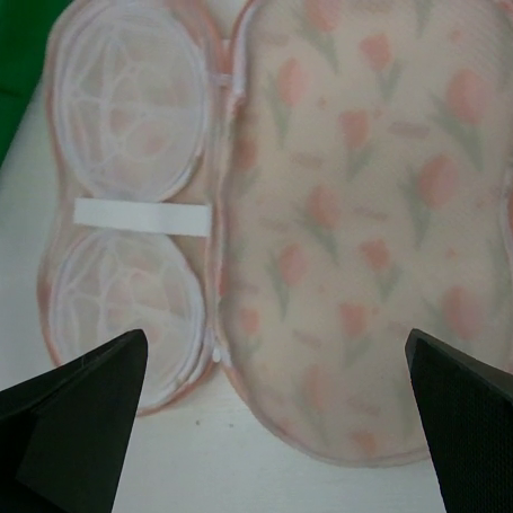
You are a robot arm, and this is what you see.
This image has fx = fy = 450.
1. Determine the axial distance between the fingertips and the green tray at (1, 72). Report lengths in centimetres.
Around 27.6 cm.
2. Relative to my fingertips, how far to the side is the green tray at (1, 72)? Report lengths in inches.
Left by 8.8 in.
